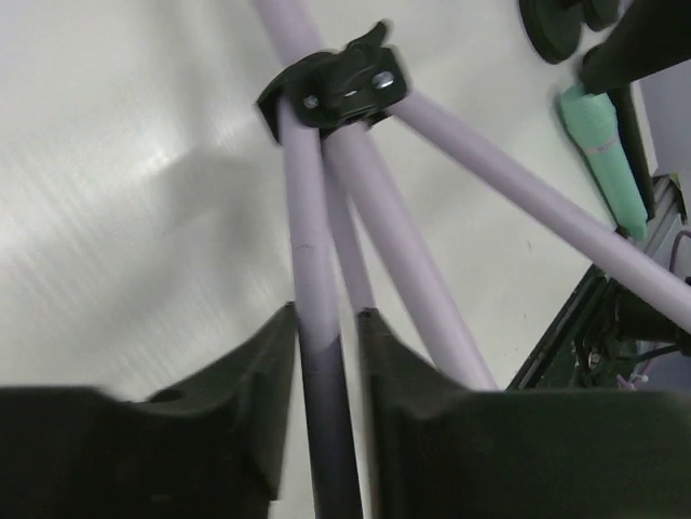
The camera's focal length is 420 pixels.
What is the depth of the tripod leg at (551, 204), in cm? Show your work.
Physical size ≈ 1.2 cm
Endpoints: (539, 221), (560, 193)
Apparent size = √((560 − 539)² + (221 − 193)²) = 35 px
Distance = focal length × physical size / apparent size = 420 × 1.2 / 35 = 14.4 cm
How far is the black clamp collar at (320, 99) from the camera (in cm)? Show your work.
Physical size ≈ 5.3 cm
Endpoints: (268, 125), (398, 62)
Apparent size = √((398 − 268)² + (125 − 62)²) = 144 px
Distance = focal length × physical size / apparent size = 420 × 5.3 / 144 = 15.5 cm
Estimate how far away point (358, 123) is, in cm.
15.9
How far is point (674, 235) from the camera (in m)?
0.67
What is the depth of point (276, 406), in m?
0.10
